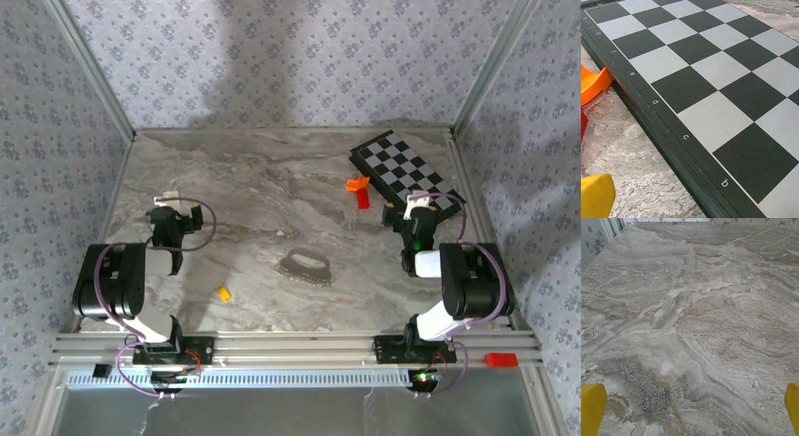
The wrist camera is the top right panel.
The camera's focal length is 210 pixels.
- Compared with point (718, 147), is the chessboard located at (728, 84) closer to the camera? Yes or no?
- No.
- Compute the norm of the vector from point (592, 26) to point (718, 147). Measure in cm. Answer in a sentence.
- The estimated distance from point (718, 147) to point (592, 26) is 19.6 cm.
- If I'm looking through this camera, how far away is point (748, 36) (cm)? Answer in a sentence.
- The z-distance from the camera to point (748, 36) is 21.7 cm.
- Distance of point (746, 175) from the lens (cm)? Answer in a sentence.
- Point (746, 175) is at a depth of 12.0 cm.
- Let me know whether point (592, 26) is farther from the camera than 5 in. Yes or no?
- Yes.
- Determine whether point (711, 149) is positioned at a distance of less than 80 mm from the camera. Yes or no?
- No.
